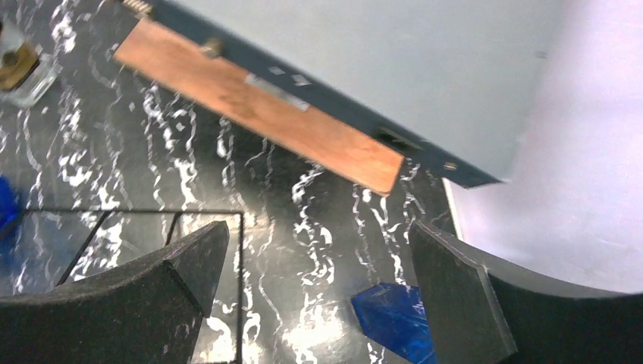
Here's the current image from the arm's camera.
- Quick check: fingertips to the wooden board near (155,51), along the approach axis, how far in inches?
- Around 14.5 in.
- If you want to line up with the wooden board, is it a left or a right move?
- Left.
